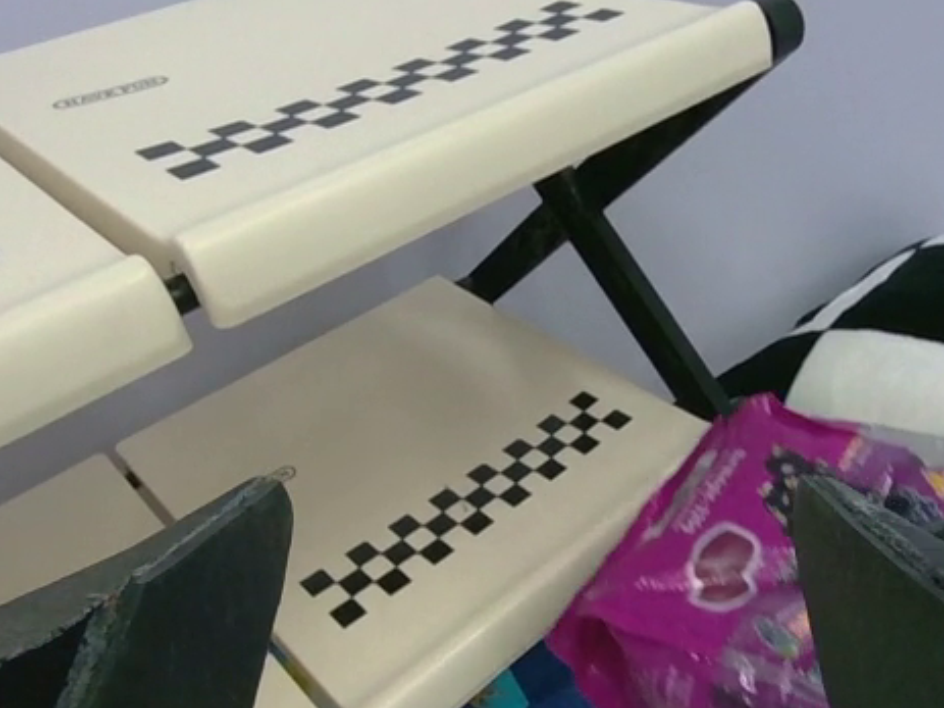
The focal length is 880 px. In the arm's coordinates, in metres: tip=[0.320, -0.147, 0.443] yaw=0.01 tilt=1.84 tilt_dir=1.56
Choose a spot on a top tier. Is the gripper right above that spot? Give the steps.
Top tier: pixel (282, 123)
Going straight down, the gripper lands at: (540, 503)
Error right in the picture ≈ -0.081 m
Error up in the picture ≈ 0.168 m
Picture right, in the arm's axes = (cos(yaw), sin(yaw)) = (cos(0.01), sin(0.01)) = (1.000, 0.010)
Picture up, in the arm's axes = (-sin(yaw), cos(yaw)) = (-0.010, 1.000)
Move = error right × picture right + error up × picture up = -0.081 × (1.000, 0.010) + 0.168 × (-0.010, 1.000) = (-0.083, 0.167) m
New position = tip + move = (0.320, -0.147) + (-0.083, 0.167) = (0.237, 0.020) m
Length of the move = √((-0.083)² + 0.167²) = 0.186 m
Lined up (within 0.02 m)? 0.186 ≥ 0.02, so no
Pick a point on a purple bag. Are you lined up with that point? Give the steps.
Purple bag: pixel (679, 635)
Going straight down, the gripper lands at: (540, 503)
Error right in the picture ≈ 0.033 m
Error up in the picture ≈ 0.071 m, ignoring height (the point only appears below the landing spot because of the viewpoint)
Picture right, in the arm's axes = (cos(yaw), sin(yaw)) = (cos(0.01), sin(0.01)) = (1.000, 0.010)
Picture up, in the arm's axes = (-sin(yaw), cos(yaw)) = (-0.010, 1.000)
Move = error right × picture right + error up × picture up = 0.033 × (1.000, 0.010) + 0.071 × (-0.010, 1.000) = (0.032, 0.071) m
New position = tip + move = (0.320, -0.147) + (0.032, 0.071) = (0.352, -0.076) m
Length of the move = √(0.032² + 0.071²) = 0.078 m
Lined up (within 0.02 m)? 0.078 ≥ 0.02, so no
